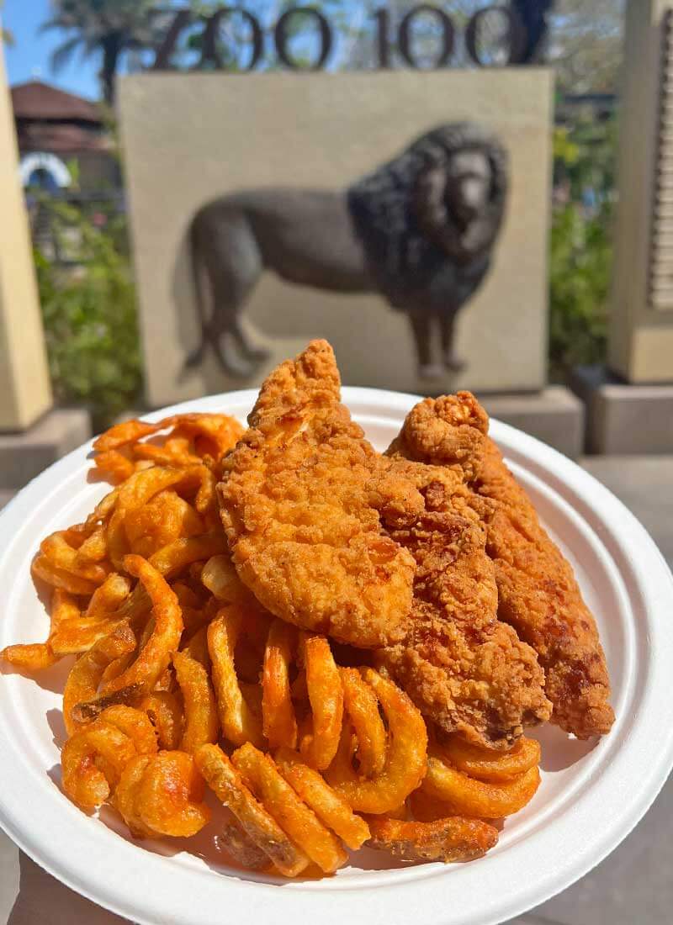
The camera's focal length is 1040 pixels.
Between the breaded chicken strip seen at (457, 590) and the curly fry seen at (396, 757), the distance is 5.7cm.
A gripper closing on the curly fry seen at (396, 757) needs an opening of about 3.8cm.
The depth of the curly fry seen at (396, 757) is 32.3cm.
